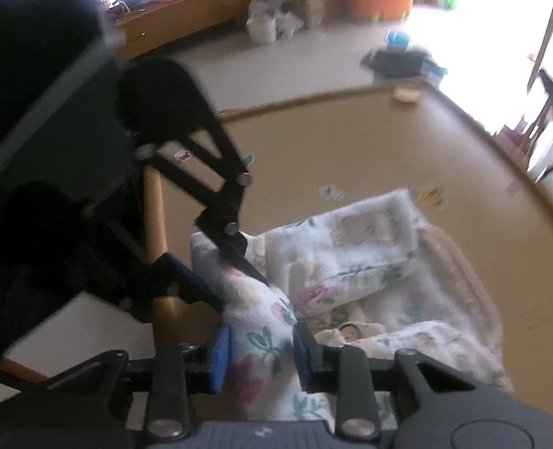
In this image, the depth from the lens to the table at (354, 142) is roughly 31 cm.
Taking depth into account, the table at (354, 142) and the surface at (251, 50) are 155 cm apart.
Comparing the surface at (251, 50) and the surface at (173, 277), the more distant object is the surface at (251, 50).
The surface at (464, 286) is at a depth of 19 cm.
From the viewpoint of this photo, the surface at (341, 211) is 23 cm away.
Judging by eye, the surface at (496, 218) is 24 cm from the camera.
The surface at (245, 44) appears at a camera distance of 165 cm.
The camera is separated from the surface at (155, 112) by 15 cm.
